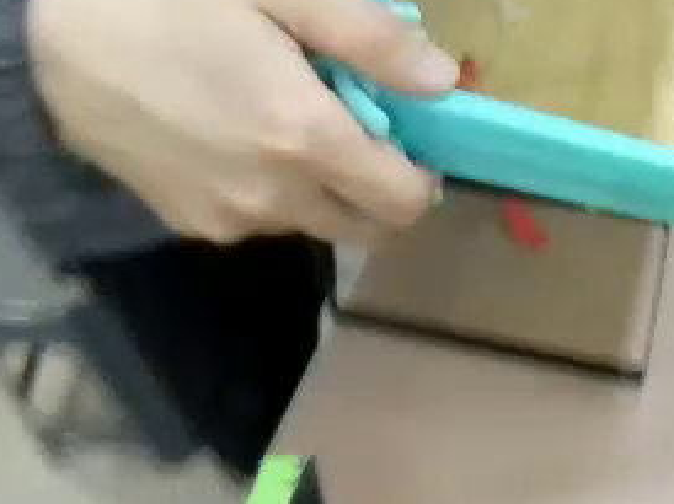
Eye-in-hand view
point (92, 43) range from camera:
10.1 in
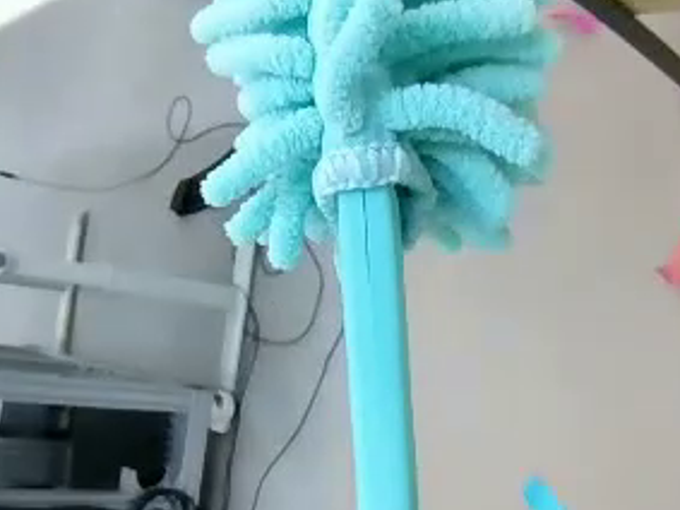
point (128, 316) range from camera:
102.4 in
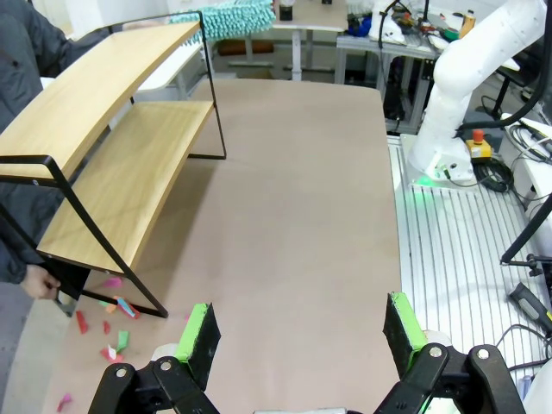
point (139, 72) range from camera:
13.5 in
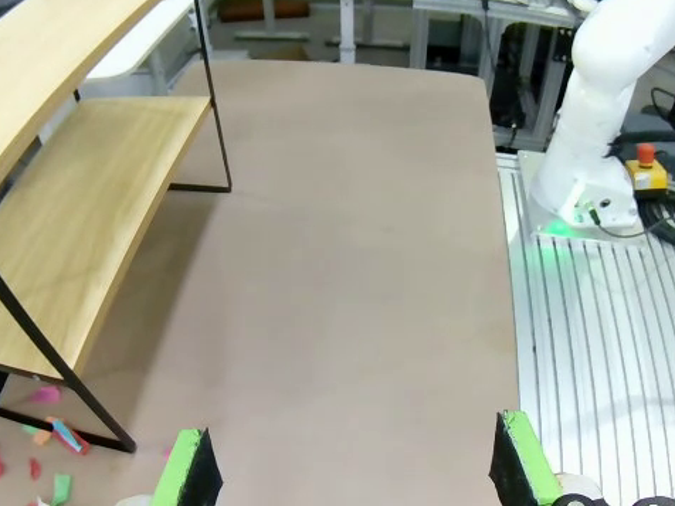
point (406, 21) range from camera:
117.8 in
